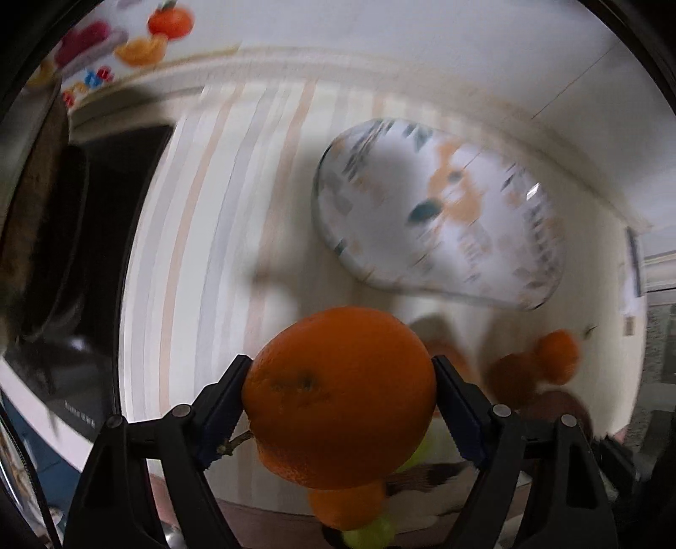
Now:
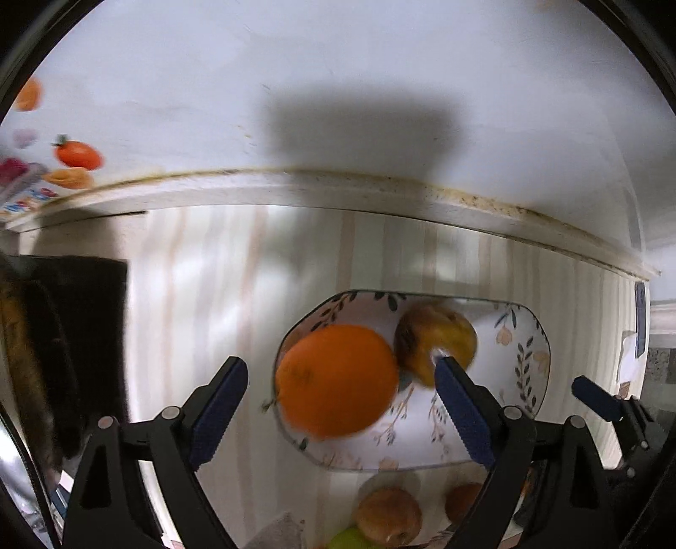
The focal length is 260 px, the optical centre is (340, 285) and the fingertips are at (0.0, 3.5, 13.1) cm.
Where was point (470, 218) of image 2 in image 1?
[472, 111]
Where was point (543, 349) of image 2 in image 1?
[553, 217]
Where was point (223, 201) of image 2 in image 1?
[280, 74]
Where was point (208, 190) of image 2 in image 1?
[271, 63]
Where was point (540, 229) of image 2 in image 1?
[530, 130]
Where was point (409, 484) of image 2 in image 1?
[451, 323]
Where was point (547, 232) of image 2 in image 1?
[537, 135]
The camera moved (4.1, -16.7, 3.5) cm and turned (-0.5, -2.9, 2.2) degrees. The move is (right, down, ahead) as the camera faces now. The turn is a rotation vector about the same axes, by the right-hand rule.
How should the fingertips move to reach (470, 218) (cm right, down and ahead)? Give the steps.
Match in image 1: (472, 111)
Lens distortion: too large to triangulate
Depth by eye ≈ 22.0 cm
Right of the camera ≈ 12.4 cm
Down from the camera ≈ -6.5 cm
From the fingertips = (right, down, depth) − fingertips = (12.4, -6.5, 22.0) − (0.0, 3.5, 13.1) = (12.4, -10.0, 8.9) cm
Is that point where the fingertips would close? no
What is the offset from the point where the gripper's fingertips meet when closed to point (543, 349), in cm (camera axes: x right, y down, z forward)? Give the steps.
Match in image 1: (553, 217)
Lens distortion: too large to triangulate
Depth by eye ≈ 20.6 cm
Right of the camera ≈ 21.5 cm
Down from the camera ≈ 6.7 cm
From the fingertips = (right, down, depth) − fingertips = (21.5, 6.7, 20.6) − (0.0, 3.5, 13.1) = (21.5, 3.2, 7.5) cm
Is that point where the fingertips would close? no
